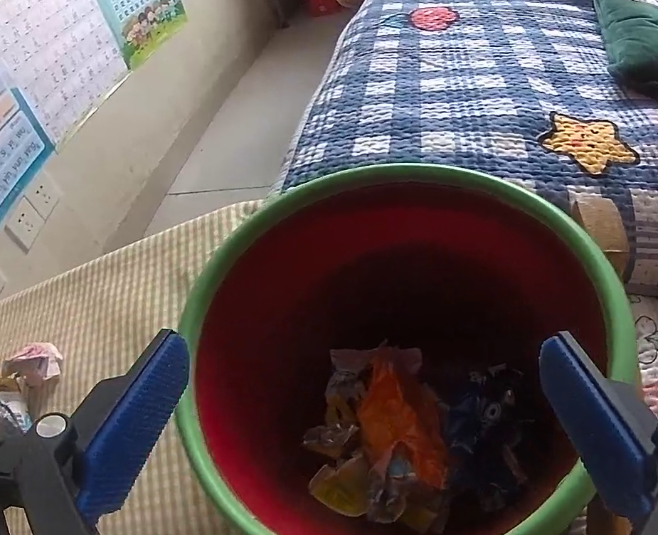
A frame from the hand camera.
bin visible? Answer: Yes
Find the real distance, not the image one, between the bed at (477, 77) and the surface at (190, 402). Roughly is fine. (Use not visible if it's out of view.) Answer: 17 inches
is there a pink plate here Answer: No
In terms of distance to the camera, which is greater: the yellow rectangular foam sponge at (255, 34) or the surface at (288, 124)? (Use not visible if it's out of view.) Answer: not visible
